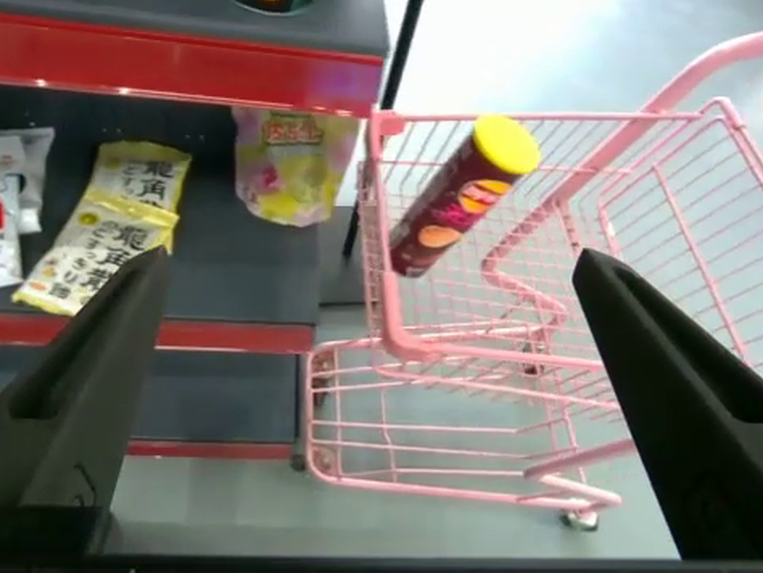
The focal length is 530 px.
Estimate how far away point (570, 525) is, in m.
1.14
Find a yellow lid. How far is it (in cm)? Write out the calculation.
Position in the image: (504, 144)
Opposite edges: (479, 117), (532, 169)
Size in the image = sqrt((532 - 479)**2 + (169 - 117)**2) = 74 px
Physical size ~ 6.9 cm
Depth = focal length * physical size / size in the image = 530 * 6.9 / 74 = 49.4 cm
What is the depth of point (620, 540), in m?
1.15
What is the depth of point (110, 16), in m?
0.33
